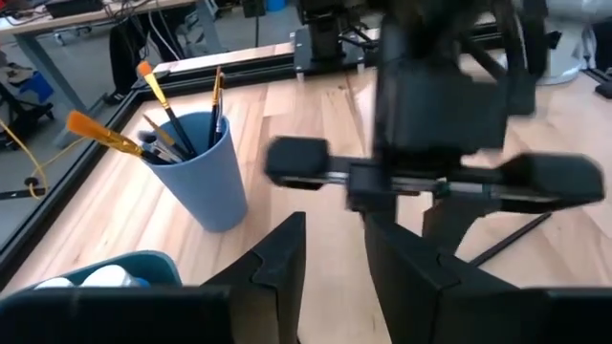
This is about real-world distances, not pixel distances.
Compute the norm of the vector from the point at (491,246) to the point at (563,93).

0.292 metres

which one closer to camera, the point at (198,116) or the point at (24,166)?

The point at (198,116)

How far into the scene is the point at (54,66), counting from the camera?

2.322 metres

Which one is less deep in the scene, the point at (165,90) or the point at (309,282)?

The point at (309,282)

